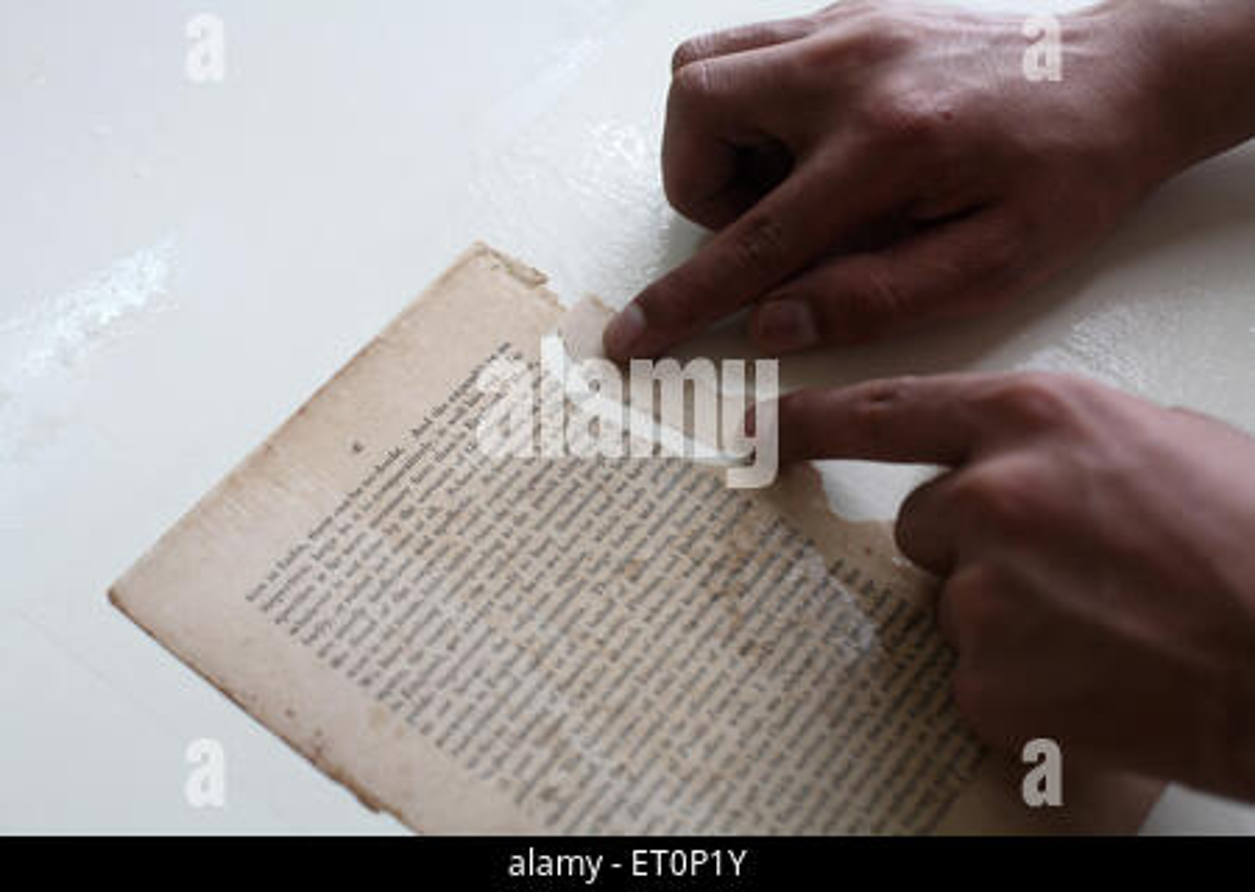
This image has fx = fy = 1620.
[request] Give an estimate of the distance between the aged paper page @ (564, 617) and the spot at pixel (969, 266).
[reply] approximately 112 millimeters
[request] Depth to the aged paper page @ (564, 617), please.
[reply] approximately 328 millimeters
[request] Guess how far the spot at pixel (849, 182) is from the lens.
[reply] approximately 335 millimeters
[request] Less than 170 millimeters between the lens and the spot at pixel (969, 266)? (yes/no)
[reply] no
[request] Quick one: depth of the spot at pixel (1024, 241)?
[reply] approximately 342 millimeters
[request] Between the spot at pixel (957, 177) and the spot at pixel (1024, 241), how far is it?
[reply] approximately 20 millimeters
